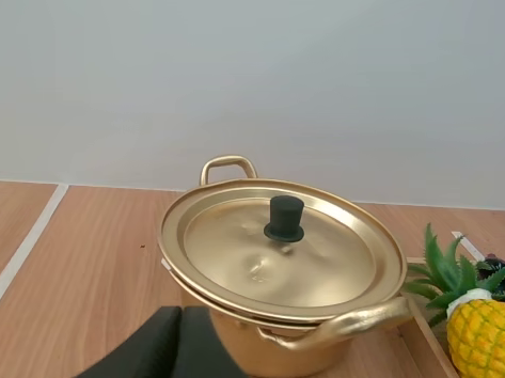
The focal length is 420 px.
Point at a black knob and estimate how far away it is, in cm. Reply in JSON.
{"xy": [284, 218], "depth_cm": 27.6}
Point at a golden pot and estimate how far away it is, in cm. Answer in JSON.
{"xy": [285, 286], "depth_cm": 24.7}
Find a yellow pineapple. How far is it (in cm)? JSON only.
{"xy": [499, 340], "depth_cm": 23.9}
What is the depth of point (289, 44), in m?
0.413
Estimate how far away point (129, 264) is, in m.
0.370
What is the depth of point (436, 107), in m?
0.453
